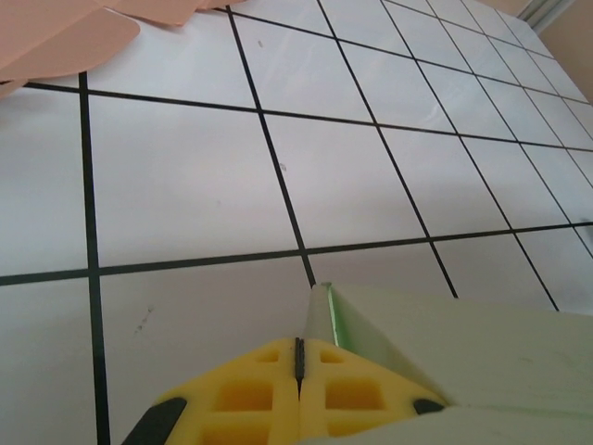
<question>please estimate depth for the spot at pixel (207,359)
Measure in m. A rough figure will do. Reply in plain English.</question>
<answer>The depth of the spot at pixel (207,359) is 0.15 m.</answer>
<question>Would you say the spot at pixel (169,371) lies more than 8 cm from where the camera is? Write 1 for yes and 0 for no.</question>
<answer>1</answer>
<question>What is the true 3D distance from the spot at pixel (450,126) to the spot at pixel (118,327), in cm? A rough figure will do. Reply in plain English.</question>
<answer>The spot at pixel (450,126) and the spot at pixel (118,327) are 32 cm apart.</answer>
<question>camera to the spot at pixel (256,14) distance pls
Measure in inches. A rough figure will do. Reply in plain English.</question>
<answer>Relative to the camera, the spot at pixel (256,14) sits at a depth of 11 in.</answer>
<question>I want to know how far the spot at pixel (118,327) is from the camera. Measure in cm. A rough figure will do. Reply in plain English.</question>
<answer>The range from the camera to the spot at pixel (118,327) is 14 cm.</answer>
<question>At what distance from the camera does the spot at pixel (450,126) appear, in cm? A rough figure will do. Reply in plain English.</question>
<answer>The distance between the lens and the spot at pixel (450,126) is 34 cm.</answer>
